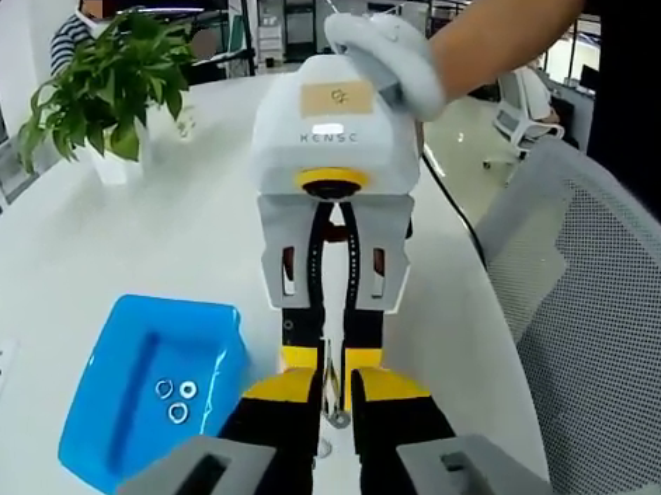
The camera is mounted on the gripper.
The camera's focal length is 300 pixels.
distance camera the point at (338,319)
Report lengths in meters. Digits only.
0.26
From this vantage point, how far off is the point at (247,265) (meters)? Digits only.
0.32
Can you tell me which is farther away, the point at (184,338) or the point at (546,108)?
point at (546,108)
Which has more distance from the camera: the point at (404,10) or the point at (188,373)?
point at (404,10)
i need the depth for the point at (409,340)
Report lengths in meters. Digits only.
0.24
